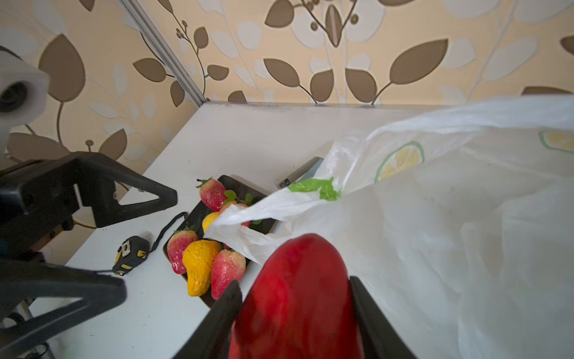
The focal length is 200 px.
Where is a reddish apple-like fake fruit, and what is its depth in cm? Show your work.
Position in the image: (228, 268)
Edges: (211, 272), (240, 279)
Size in the image = √((240 − 211)² + (279 − 272)²) = 30 px
Real size ≈ 4.9 cm
Depth = focal length × real size ÷ size in the image = 200 × 4.9 ÷ 30 = 32.7 cm
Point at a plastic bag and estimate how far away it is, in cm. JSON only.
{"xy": [439, 198], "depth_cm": 33.7}
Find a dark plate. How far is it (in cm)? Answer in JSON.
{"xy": [194, 220], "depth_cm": 45.3}
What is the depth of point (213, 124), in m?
0.687
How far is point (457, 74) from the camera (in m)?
0.406
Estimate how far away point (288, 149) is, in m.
0.510
